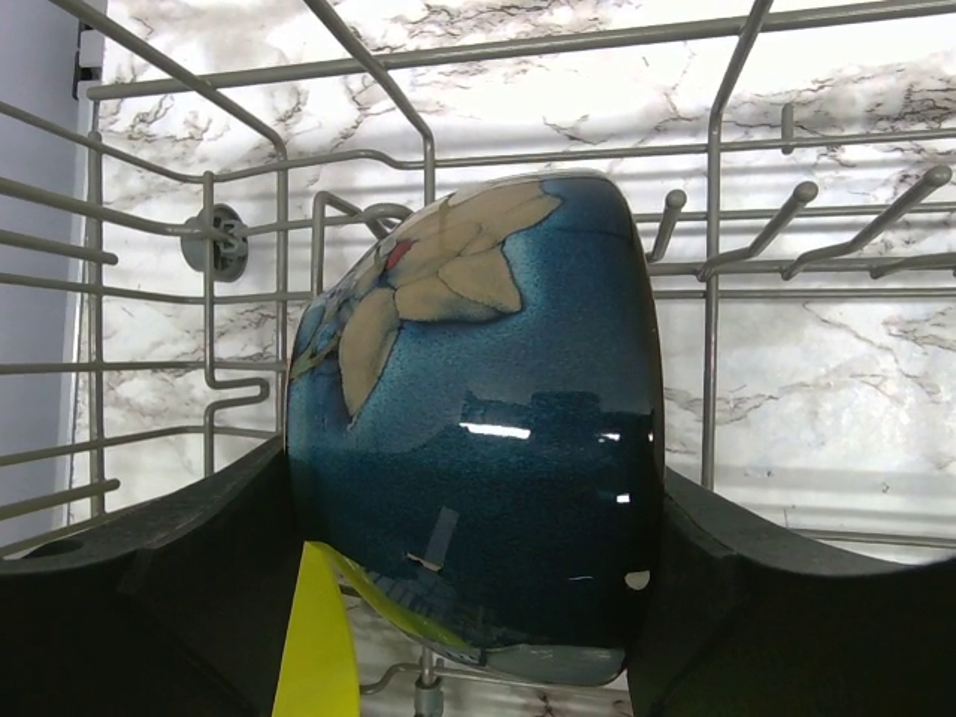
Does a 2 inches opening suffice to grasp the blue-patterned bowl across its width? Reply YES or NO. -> NO
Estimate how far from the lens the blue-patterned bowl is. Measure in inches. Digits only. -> 3.8
